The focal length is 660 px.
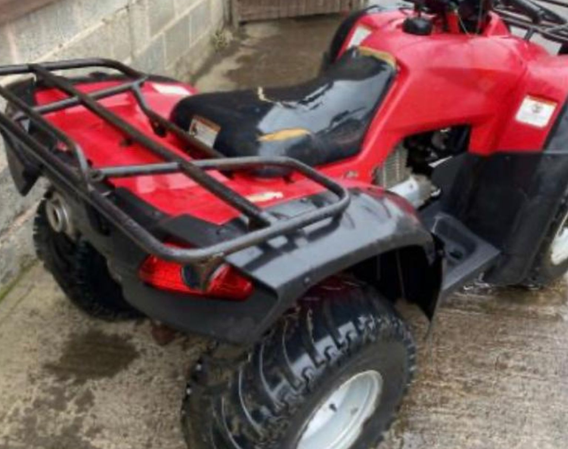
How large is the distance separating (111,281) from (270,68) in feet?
12.0

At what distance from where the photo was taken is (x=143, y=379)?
2542 millimetres

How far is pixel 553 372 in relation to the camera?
2.66 meters

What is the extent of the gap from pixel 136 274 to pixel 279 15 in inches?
229

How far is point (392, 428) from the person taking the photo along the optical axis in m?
2.39

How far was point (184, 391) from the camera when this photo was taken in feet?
7.84

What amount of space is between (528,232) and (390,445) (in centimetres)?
99

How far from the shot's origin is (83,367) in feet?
8.47

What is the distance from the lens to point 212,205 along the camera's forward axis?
1.62 m

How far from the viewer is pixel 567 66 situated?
2517mm

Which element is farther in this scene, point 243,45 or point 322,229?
point 243,45

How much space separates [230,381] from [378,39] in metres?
1.27

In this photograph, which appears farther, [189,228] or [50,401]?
[50,401]

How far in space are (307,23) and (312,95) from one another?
5.43 metres

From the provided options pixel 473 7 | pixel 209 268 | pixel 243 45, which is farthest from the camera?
pixel 243 45

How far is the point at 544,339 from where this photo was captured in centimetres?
283

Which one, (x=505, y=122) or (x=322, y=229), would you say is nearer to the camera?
(x=322, y=229)

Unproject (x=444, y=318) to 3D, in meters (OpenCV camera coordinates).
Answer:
(0.71, 0.42, 2.91)

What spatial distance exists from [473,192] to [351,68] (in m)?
0.80

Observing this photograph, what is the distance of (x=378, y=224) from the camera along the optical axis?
1.68 metres

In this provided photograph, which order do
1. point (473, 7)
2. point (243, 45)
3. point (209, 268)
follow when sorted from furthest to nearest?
1. point (243, 45)
2. point (473, 7)
3. point (209, 268)

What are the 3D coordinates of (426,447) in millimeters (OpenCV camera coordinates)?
(501, 783, 2307)

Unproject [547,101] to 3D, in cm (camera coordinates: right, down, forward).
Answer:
(98, -46, 244)
